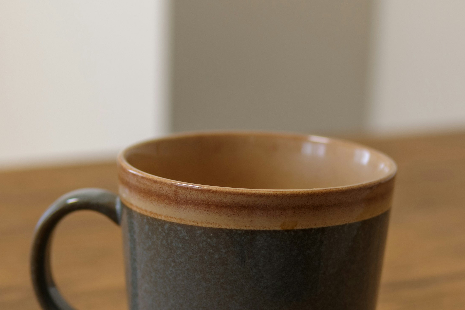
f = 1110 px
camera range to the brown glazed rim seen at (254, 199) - 33cm
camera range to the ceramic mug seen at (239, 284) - 34cm
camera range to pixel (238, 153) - 40cm
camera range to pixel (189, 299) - 34cm
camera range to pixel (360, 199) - 34cm
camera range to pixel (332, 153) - 40cm
